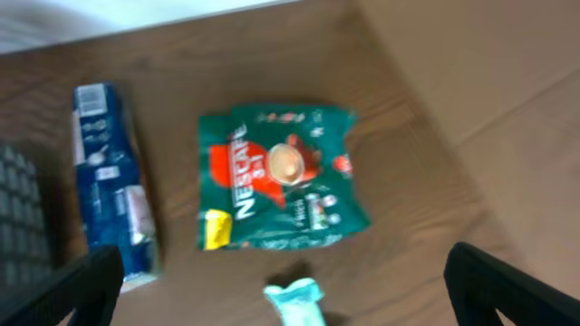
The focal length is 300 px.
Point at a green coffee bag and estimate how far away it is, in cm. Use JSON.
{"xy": [282, 177], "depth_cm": 38.8}
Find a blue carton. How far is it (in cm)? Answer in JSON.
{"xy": [108, 172], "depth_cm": 36.3}
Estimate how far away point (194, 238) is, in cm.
41.1
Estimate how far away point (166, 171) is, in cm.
43.9
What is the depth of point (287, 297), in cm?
37.1
